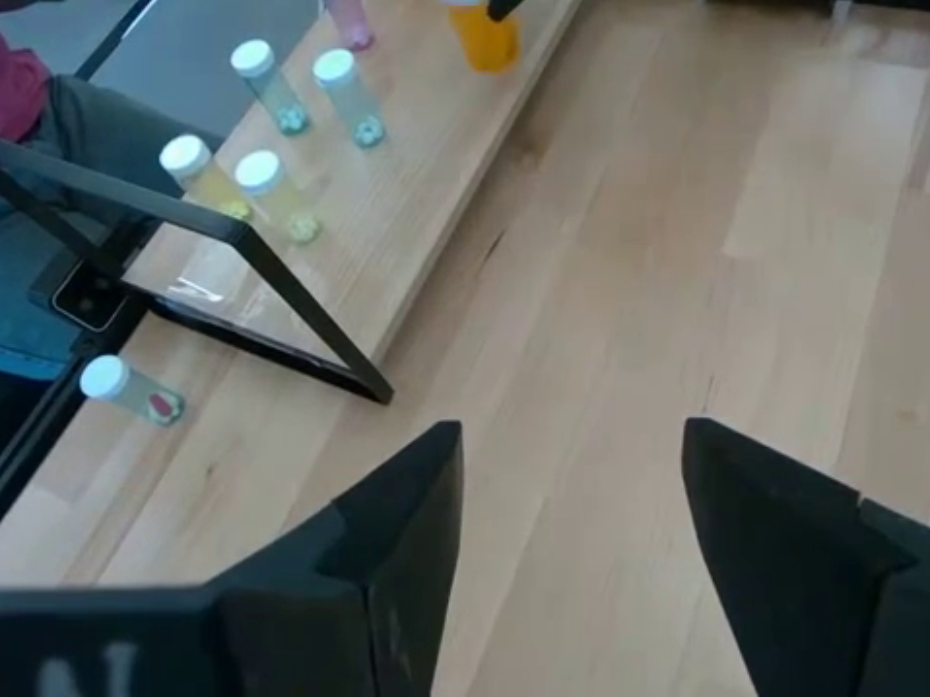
**If the gripper has to get closer to the orange bottle, which way should it move vertically in the image, down or up?**
up

**If the fingertips moved straight toward the white cap near (105, 375) and could travel 540 millimetres, would they fall short of it?**
no

**Should the robot shift its gripper right or left to make more space between the gripper and the orange bottle?**
right

